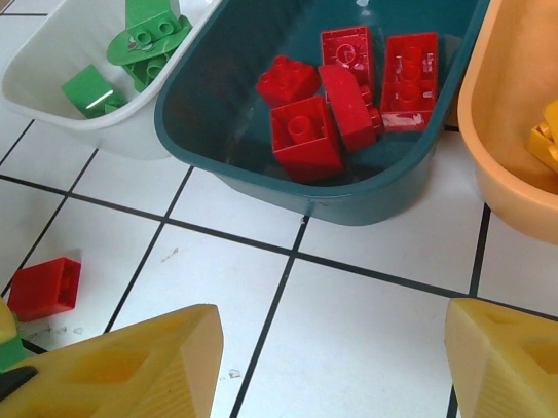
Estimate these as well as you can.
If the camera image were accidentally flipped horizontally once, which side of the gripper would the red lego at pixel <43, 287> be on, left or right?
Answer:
Right
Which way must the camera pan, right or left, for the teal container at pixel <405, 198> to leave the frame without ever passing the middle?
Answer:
Left
